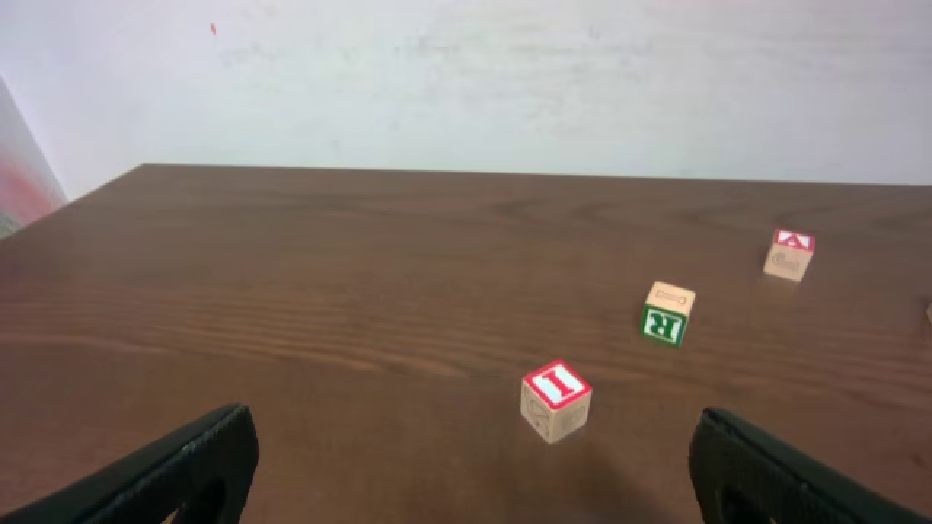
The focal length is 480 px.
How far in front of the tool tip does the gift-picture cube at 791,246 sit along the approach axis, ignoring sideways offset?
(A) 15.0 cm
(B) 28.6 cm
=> B
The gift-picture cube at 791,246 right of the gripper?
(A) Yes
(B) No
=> A
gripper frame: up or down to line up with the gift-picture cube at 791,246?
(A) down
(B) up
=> A
